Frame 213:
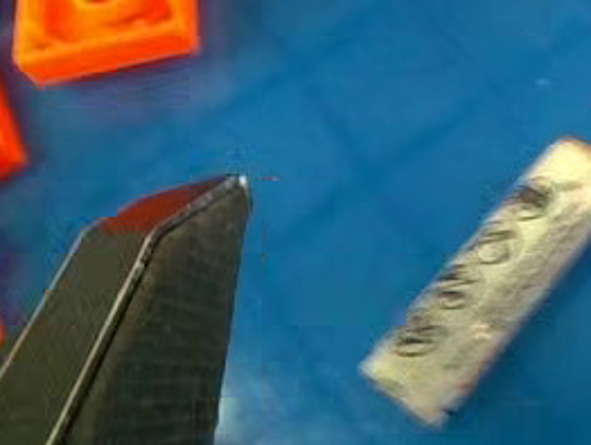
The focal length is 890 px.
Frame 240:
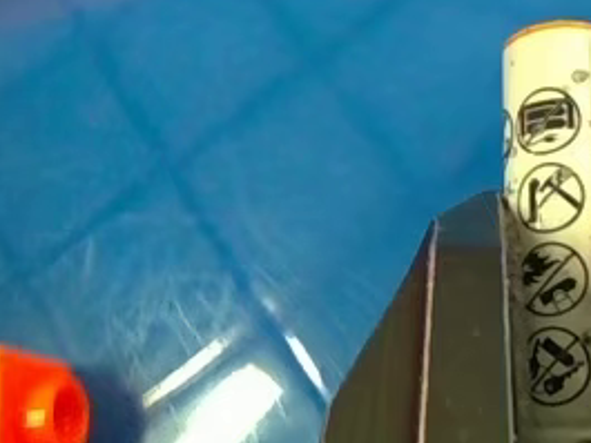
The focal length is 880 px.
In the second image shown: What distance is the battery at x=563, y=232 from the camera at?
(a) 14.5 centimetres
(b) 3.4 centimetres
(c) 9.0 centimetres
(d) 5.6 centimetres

(c)

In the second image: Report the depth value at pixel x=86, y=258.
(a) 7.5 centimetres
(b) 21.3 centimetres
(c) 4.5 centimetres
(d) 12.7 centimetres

(d)

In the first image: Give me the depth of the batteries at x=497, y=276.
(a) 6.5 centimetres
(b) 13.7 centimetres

(b)

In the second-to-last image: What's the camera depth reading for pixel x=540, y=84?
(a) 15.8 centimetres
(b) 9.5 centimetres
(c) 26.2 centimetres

(a)

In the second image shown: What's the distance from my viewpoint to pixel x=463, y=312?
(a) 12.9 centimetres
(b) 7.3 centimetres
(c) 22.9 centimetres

(b)

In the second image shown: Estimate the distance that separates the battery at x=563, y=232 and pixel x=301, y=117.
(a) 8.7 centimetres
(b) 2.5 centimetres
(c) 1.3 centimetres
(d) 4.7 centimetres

(d)

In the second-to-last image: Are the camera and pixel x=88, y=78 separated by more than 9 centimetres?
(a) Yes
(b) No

(a)

